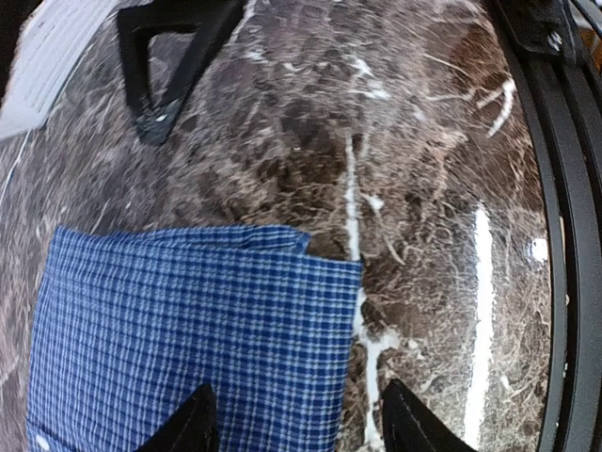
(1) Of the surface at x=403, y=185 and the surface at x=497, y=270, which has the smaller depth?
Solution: The surface at x=497, y=270
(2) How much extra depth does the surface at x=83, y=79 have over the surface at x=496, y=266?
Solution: 7 inches
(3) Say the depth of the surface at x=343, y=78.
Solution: 8 inches
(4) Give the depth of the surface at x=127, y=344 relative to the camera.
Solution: 6 inches
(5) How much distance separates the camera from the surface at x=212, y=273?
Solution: 6 inches
